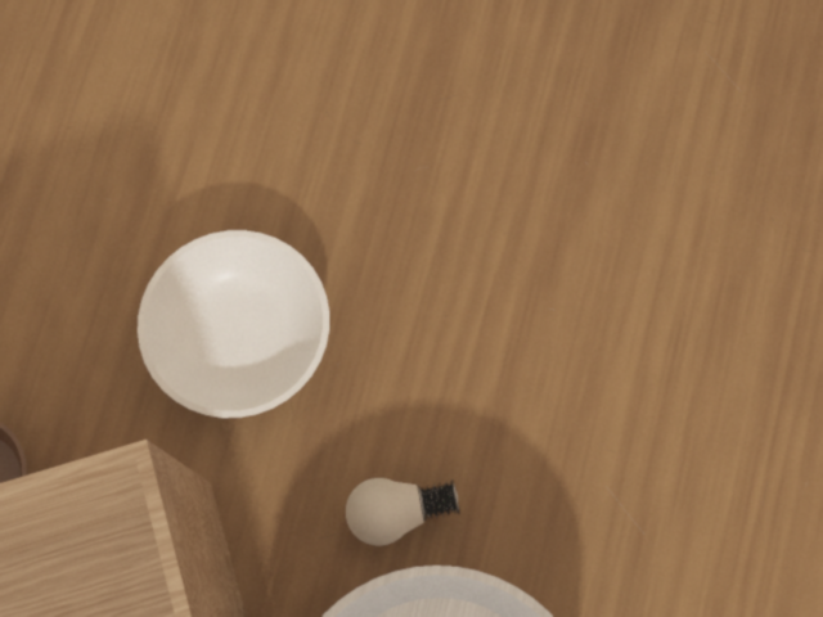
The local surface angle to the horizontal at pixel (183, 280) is 53°.
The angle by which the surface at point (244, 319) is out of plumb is 90°.
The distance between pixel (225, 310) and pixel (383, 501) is 124 millimetres.
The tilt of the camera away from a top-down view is 14°.
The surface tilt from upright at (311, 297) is 30°.
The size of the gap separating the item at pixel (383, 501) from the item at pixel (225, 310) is 50 millimetres.
